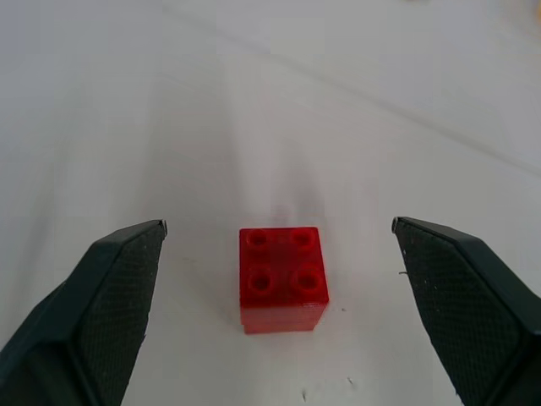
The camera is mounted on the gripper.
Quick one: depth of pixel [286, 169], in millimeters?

The depth is 189 millimeters.

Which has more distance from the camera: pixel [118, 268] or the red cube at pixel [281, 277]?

The red cube at pixel [281, 277] is the farther one.

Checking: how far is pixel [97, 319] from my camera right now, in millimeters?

Somewhere near 61 millimeters.

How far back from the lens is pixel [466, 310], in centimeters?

Pixel [466, 310] sits about 6.8 centimeters away.

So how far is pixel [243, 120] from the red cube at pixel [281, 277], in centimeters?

That's roughly 12.4 centimeters.

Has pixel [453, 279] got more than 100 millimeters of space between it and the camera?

Nope

